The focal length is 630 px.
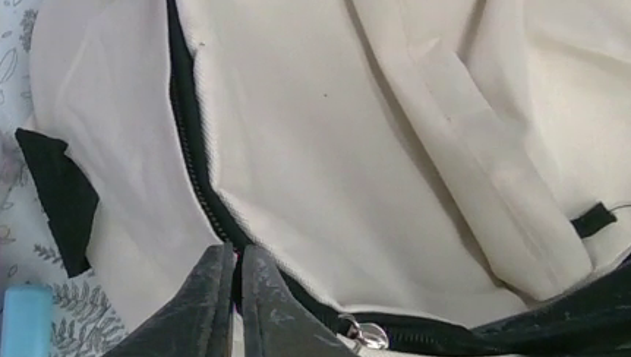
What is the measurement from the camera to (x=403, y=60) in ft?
1.104

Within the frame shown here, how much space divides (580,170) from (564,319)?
184 millimetres

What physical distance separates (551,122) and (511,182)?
0.050 m

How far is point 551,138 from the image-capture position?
0.350 meters

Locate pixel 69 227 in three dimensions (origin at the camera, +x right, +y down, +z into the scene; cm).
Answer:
(-11.6, 2.3, 28.5)

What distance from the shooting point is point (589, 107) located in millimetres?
358

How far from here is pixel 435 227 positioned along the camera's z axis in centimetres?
33.0

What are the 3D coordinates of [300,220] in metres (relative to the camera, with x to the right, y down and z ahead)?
(-0.008, 0.020, 0.299)

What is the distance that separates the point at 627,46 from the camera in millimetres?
361

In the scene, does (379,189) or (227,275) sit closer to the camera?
(227,275)

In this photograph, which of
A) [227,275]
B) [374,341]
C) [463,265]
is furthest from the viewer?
[463,265]

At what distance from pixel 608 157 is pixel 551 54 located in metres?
0.063

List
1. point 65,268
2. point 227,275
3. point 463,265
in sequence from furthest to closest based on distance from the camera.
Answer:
point 463,265, point 65,268, point 227,275

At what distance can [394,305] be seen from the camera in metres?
0.299

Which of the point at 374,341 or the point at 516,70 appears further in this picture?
the point at 516,70

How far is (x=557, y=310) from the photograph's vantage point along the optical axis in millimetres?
190

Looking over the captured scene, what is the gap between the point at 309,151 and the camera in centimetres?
31.8

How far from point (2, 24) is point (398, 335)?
0.930ft

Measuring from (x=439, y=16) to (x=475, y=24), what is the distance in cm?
2.0

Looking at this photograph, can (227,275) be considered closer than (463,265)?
Yes

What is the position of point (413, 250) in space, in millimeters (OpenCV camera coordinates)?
(48, 37, 323)

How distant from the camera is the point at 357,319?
7.01 inches

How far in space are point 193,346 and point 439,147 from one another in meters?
0.263
